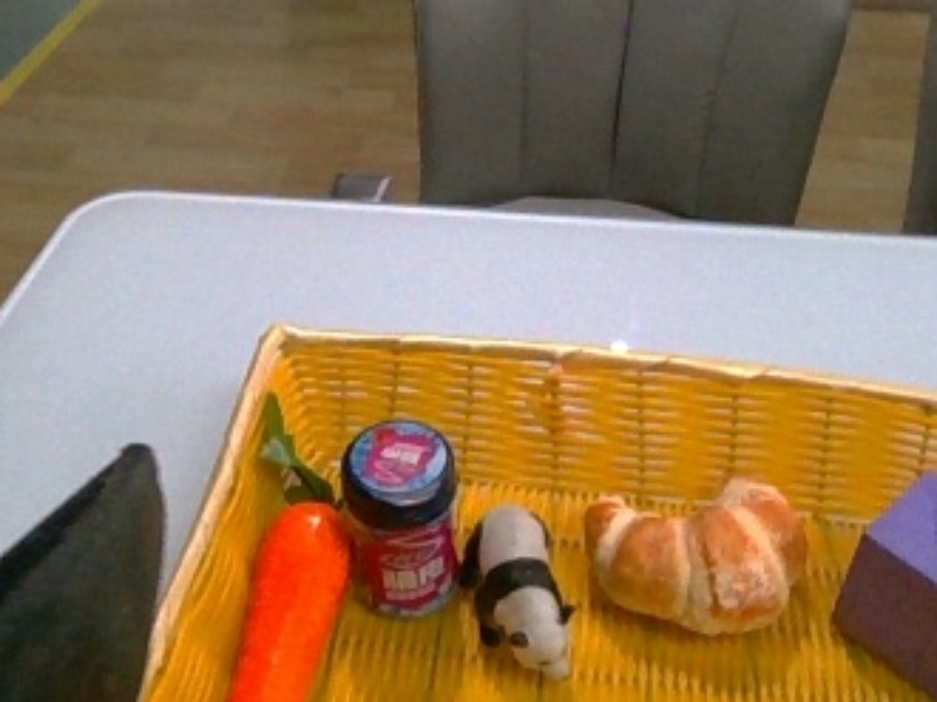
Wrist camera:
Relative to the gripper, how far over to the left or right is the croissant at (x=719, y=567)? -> 10.7 cm to the right.
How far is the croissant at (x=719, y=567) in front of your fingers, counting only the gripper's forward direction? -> Approximately 25.9 cm.
